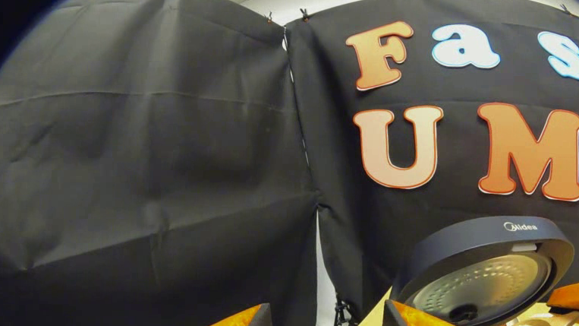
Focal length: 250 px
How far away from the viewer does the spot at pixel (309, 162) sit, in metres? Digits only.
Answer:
1.086
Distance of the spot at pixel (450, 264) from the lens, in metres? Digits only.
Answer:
0.162
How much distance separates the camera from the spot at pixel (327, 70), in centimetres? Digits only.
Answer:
105.8
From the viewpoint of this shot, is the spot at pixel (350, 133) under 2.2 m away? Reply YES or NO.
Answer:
YES.
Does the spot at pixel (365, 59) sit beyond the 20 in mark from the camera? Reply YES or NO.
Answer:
YES.
